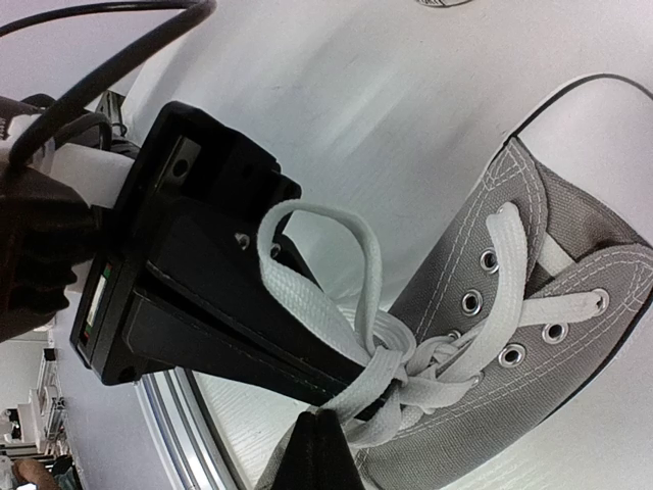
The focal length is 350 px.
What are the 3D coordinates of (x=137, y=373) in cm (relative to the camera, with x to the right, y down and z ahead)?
(-6.5, 4.6, 10.9)

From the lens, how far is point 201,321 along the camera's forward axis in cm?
9.4

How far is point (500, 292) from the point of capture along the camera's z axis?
0.09 m

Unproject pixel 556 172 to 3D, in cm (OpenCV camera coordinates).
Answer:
(7.8, -2.4, 9.6)

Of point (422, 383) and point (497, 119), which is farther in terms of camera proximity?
point (497, 119)

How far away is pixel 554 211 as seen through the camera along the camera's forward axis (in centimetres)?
9.8

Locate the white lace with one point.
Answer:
(367,276)

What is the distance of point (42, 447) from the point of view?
2.087 ft

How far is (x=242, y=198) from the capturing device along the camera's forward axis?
129 mm

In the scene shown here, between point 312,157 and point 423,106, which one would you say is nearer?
point 423,106

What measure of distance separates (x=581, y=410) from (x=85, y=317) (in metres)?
0.20

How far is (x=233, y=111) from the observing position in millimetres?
283

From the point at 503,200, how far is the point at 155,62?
51.6 centimetres

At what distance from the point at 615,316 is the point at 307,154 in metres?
0.19

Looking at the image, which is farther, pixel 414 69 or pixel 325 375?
pixel 414 69

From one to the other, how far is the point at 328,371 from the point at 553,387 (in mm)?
78

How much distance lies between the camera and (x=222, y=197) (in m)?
0.12

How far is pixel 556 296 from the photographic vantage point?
0.288 ft
